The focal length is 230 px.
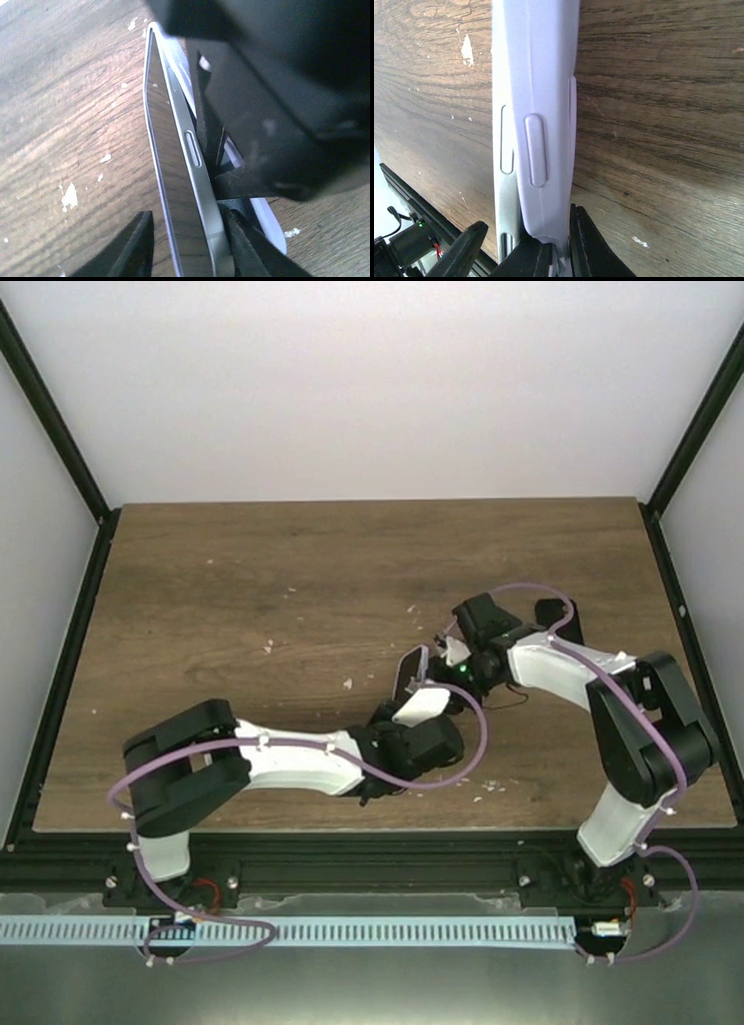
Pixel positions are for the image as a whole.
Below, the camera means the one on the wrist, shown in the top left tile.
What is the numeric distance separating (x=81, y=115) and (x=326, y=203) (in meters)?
0.22

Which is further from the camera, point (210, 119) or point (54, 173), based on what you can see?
point (54, 173)

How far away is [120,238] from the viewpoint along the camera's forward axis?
67 millimetres

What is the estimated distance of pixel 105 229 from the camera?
0.17m

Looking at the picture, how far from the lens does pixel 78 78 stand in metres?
0.25

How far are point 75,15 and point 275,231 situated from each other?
361 mm

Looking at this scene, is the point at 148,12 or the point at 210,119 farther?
the point at 148,12

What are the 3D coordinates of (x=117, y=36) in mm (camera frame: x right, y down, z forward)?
(-81, -120, 259)

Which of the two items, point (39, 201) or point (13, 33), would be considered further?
point (13, 33)

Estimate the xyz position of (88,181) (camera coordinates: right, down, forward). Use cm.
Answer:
(-8.2, 3.4, 18.8)

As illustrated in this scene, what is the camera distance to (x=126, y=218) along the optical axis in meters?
0.16

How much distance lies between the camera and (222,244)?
0.251 ft

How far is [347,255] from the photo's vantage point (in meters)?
0.12

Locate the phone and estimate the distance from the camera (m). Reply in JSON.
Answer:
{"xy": [194, 156], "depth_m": 0.090}

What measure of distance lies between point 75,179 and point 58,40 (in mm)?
210

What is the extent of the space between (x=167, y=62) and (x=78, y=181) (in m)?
0.14

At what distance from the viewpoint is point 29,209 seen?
19.6 cm

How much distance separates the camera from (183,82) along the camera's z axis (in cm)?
10.7
